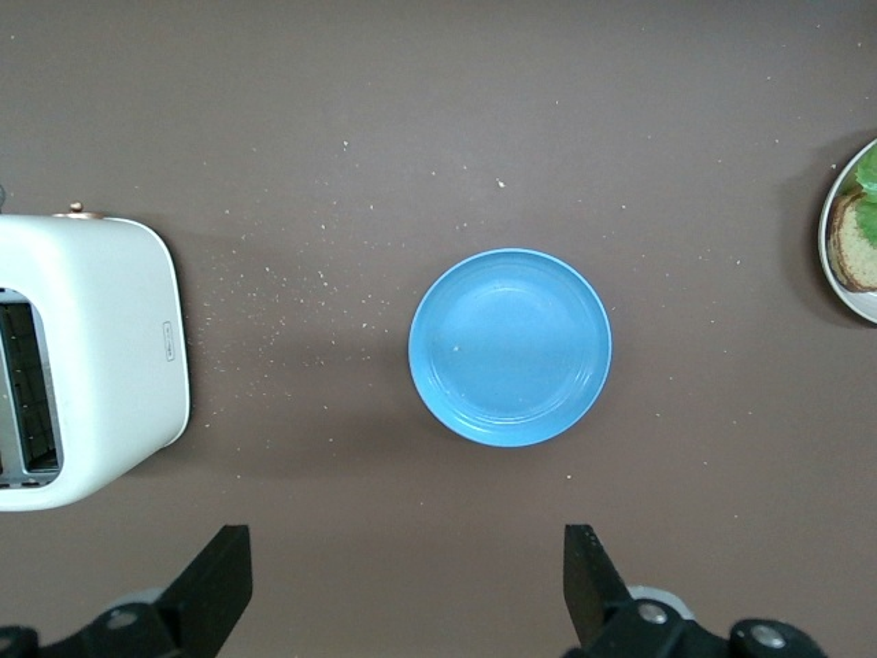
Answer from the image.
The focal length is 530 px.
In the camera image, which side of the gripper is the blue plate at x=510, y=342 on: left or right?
right
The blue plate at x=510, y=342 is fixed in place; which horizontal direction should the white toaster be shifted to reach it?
right
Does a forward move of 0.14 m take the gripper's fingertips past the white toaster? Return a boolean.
false
